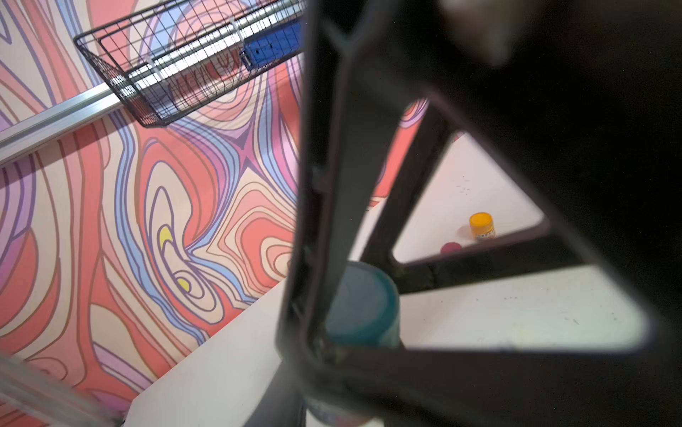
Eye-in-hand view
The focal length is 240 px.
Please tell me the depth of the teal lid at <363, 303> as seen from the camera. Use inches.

2.7 inches.

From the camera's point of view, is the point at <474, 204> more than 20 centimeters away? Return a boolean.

True

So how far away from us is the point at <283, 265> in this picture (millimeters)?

586 millimeters.

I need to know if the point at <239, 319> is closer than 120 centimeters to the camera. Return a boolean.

True

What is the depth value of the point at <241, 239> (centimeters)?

53.7 centimeters.

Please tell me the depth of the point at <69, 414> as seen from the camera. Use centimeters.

44.0 centimeters.

